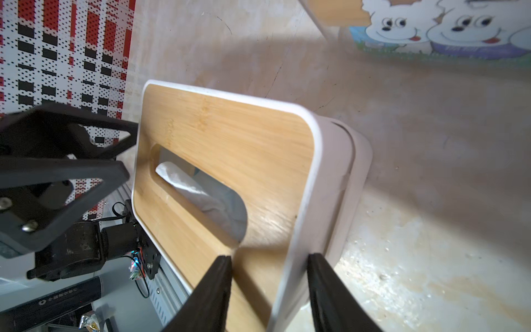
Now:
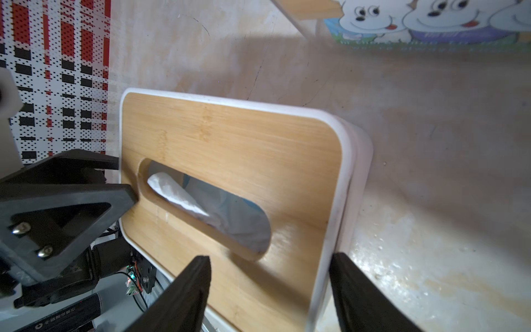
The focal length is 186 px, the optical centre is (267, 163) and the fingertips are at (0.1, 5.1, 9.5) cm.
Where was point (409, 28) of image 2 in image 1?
[431, 41]
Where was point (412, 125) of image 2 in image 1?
[426, 133]
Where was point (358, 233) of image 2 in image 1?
[366, 233]
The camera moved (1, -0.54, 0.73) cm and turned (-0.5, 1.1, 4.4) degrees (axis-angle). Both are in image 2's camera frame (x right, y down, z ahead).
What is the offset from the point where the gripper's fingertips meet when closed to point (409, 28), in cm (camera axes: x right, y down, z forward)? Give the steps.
In image 1: (431, 41)
Lens distortion: small
With the camera's turn undone = (431, 41) rotated by (0.5, -1.1, -4.4) degrees = (416, 29)
Disparity in x = 416 - 409 = 7 px, too small to triangulate
Depth by eye ≈ 10.1 cm
Right of the camera ≈ 7.7 cm
Down from the camera ≈ -6.8 cm
Offset = (right, down, depth) - fingertips = (7.7, -6.8, 10.1) - (0.1, 5.1, 9.5) = (7.6, -11.9, 0.6) cm
If I closed now, would that point be between the fingertips? no
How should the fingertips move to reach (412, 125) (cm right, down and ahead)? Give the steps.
In image 1: (426, 133)
Lens distortion: small
With the camera's turn undone = (426, 133) rotated by (0.5, -1.1, -4.4) degrees = (417, 120)
Disparity in x = 417 - 412 = 5 px, too small to triangulate
Depth by eye ≈ 12.7 cm
Right of the camera ≈ 10.0 cm
Down from the camera ≈ -2.4 cm
Offset = (right, down, depth) - fingertips = (10.0, -2.4, 12.7) - (0.1, 5.1, 9.5) = (9.9, -7.5, 3.2) cm
If I closed now, would that point be between the fingertips? no
